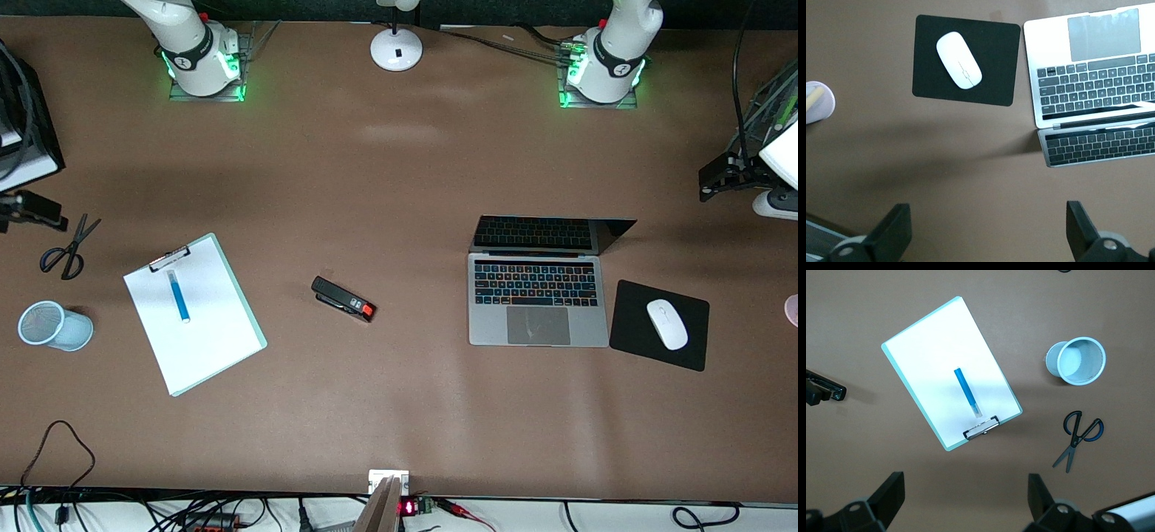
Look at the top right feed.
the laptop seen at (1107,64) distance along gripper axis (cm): 35.7
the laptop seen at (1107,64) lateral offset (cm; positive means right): +20.4
